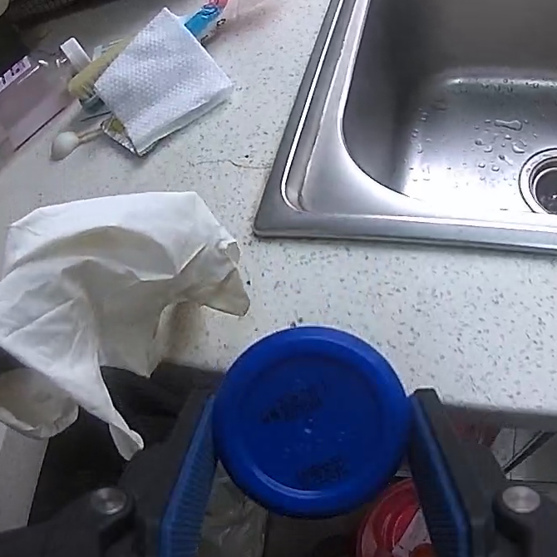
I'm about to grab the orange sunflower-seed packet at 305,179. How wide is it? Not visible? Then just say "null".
null
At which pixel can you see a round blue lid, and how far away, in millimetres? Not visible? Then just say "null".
316,422, 108 millimeters
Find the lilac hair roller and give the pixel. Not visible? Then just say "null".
null
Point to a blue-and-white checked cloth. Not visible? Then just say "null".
null
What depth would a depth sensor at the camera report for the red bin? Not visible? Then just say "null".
That's 767 millimeters.
